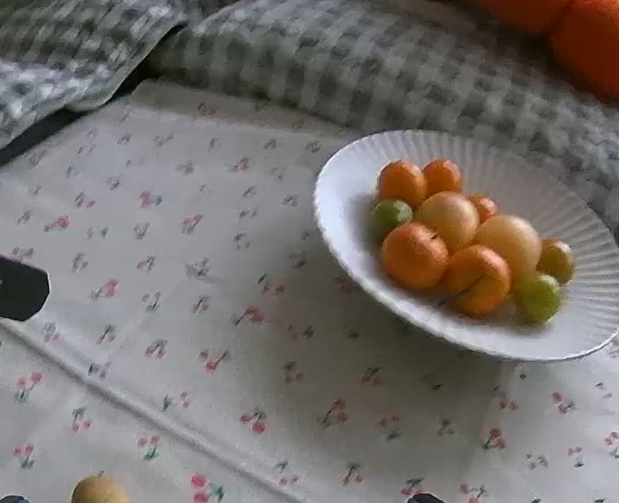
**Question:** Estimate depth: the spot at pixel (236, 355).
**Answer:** 11.9 in.

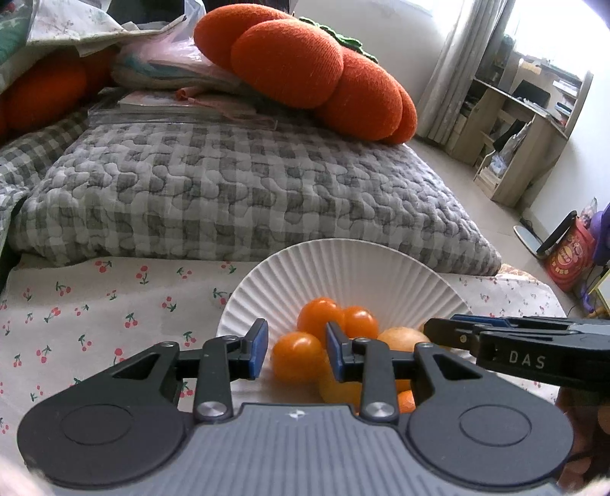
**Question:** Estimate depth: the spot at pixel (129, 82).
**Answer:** 12.6 in.

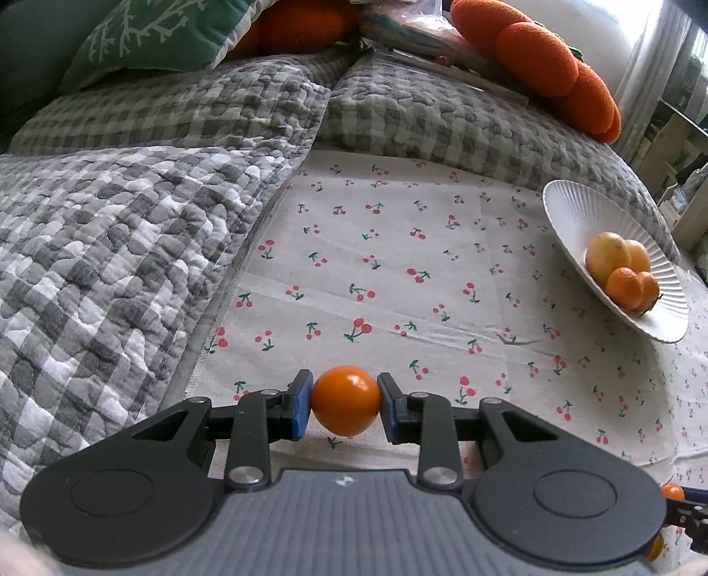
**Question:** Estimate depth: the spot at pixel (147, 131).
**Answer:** 10.7 in.

